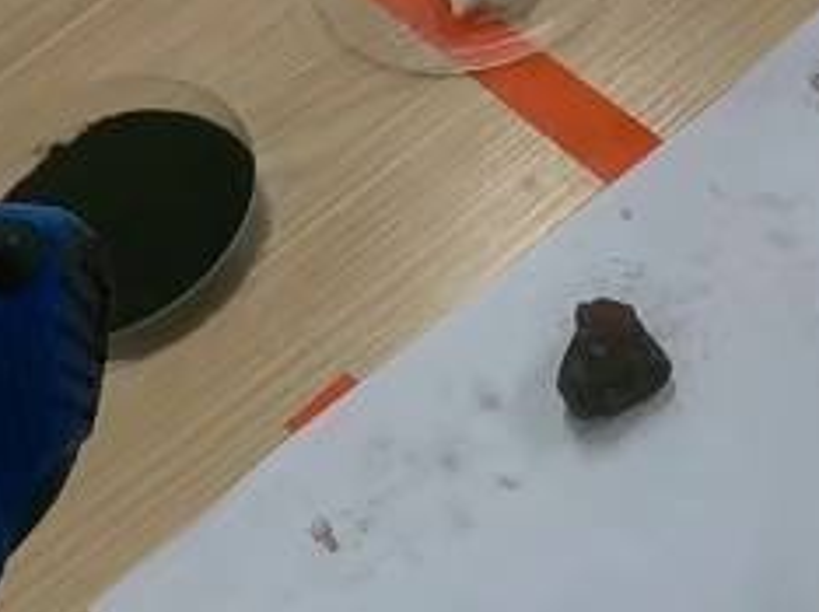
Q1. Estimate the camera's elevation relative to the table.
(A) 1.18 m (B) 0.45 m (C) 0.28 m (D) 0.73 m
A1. (C) 0.28 m

